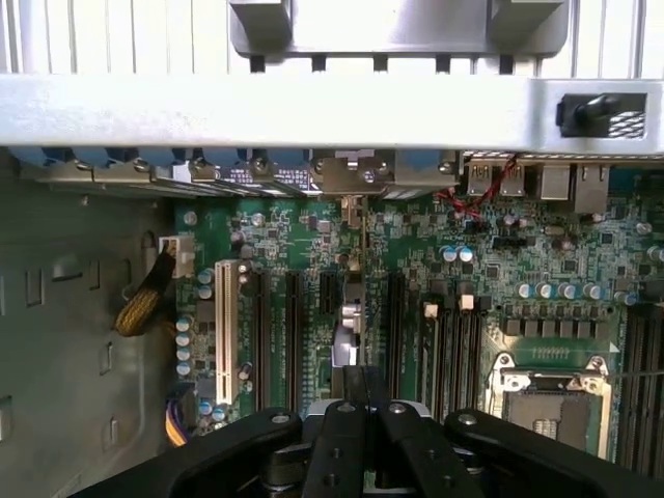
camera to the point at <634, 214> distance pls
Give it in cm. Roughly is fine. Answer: About 24 cm
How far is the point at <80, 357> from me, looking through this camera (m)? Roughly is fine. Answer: About 0.18 m
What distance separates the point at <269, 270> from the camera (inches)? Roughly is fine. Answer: About 10 in
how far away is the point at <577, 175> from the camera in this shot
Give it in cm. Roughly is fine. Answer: About 21 cm
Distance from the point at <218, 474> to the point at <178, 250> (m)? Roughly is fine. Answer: About 0.16 m
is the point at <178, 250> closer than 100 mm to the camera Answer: Nope
